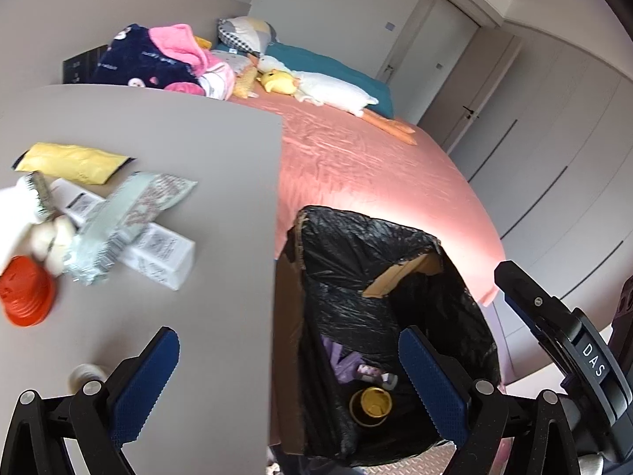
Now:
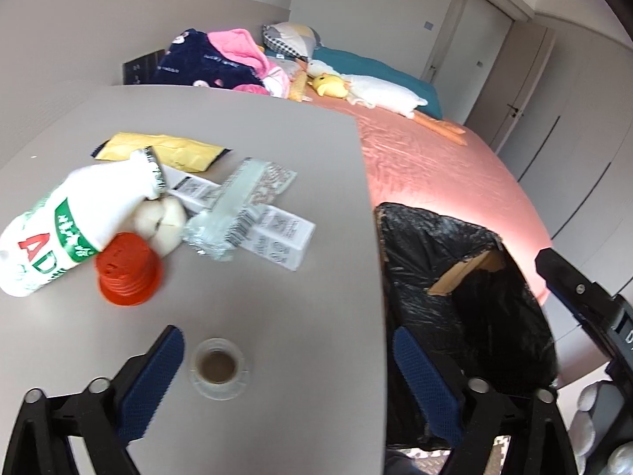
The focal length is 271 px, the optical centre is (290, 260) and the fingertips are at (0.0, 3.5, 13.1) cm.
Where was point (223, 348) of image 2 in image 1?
[93, 373]
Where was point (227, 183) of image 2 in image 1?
[105, 204]
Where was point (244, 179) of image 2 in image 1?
[123, 198]
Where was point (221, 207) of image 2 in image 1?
[93, 230]
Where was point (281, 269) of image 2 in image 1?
[163, 288]
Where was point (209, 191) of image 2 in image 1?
[95, 209]
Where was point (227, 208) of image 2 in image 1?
[99, 232]
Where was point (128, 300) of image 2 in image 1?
[24, 321]
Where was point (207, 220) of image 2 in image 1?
[80, 245]
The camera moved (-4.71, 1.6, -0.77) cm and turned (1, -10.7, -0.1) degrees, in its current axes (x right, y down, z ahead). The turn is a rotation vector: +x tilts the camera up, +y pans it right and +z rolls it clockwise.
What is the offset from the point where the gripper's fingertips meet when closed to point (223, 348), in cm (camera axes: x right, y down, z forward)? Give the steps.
Match in image 1: (93, 373)
Lens distortion: too large to triangulate
Depth by eye ≈ 12.6 cm
Right of the camera ≈ -3.3 cm
Down from the camera ≈ 4.4 cm
Offset = (right, down, depth) - fingertips = (-3.3, 4.4, 12.6) - (0.0, 3.5, 13.1) = (-3.3, 0.9, -0.5) cm
Between the fingers? maybe
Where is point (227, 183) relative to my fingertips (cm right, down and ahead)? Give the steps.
Match in image 1: (105, 204)
Lens distortion: too large to triangulate
Depth by eye ≈ 16.0 cm
Right of the camera ≈ -3.9 cm
Down from the camera ≈ -4.7 cm
Offset = (right, down, depth) - fingertips = (-3.9, -4.7, 16.0) - (0.0, 3.5, 13.1) = (-3.9, -8.2, 2.9) cm
Between the fingers? no
